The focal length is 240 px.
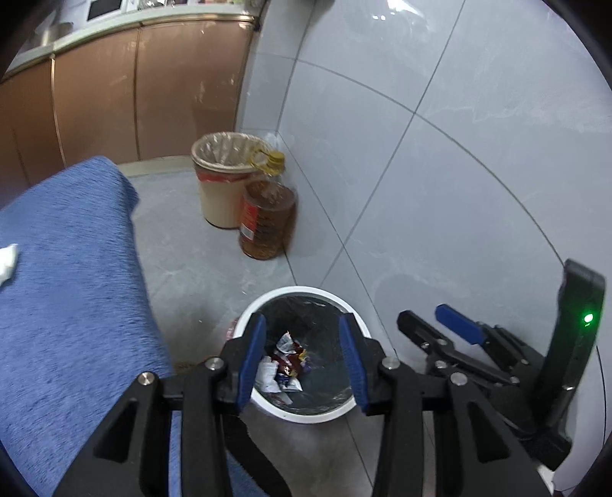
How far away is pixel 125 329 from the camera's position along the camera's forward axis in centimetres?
13.0

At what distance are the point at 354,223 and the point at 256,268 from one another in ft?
1.366

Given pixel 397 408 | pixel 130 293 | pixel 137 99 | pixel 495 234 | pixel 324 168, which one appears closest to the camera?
pixel 397 408

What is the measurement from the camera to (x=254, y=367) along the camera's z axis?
8.7cm

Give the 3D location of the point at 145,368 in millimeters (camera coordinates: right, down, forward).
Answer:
(-106, 76, 120)

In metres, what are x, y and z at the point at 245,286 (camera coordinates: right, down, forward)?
(-0.174, 0.090, 0.704)

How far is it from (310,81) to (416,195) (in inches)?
19.39

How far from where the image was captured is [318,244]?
596mm

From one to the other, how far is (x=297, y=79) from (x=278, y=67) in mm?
92

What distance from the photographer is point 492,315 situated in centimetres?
19.7

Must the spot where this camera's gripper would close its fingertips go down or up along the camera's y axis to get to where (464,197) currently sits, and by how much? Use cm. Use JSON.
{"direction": "up", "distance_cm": 10.6}

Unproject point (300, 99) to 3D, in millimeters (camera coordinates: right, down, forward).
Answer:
(-4, -477, 591)

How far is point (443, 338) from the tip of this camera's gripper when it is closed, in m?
0.100

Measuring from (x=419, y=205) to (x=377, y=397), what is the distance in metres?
0.289

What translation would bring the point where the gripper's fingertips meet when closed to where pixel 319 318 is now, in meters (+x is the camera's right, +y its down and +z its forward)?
(0.036, 0.091, 0.343)

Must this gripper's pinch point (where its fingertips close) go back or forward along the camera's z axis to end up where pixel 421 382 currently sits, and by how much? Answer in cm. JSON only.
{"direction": "back", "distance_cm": 6.3}

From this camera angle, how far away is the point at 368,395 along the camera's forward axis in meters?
0.066

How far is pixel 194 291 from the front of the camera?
64.6 centimetres

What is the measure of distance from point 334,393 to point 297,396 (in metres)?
0.124

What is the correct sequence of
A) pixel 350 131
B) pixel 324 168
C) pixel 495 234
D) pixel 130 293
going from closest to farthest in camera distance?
pixel 130 293 < pixel 495 234 < pixel 350 131 < pixel 324 168

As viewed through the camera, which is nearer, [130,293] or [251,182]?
[130,293]

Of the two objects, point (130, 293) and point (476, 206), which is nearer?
point (130, 293)

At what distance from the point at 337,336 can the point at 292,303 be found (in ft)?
0.385

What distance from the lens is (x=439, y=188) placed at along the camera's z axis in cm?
25.4

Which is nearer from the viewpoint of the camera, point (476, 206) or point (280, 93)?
point (476, 206)

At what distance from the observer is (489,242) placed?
0.198 m

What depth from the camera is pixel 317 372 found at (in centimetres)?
50.0
